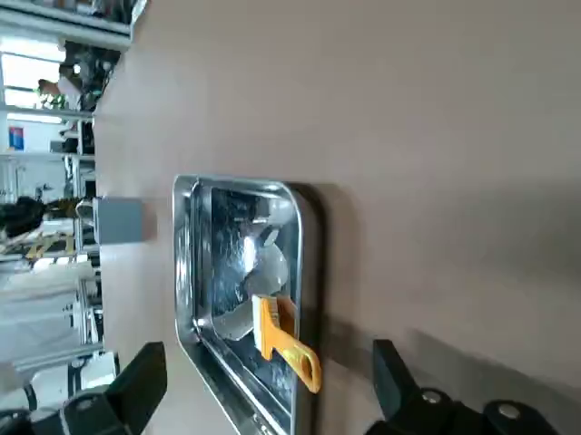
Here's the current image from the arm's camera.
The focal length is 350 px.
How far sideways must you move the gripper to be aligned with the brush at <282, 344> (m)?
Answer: Maybe 0.003 m to the right.
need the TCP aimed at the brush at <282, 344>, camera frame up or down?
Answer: Shift down.
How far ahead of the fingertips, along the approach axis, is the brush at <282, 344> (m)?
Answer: 0.055 m ahead.
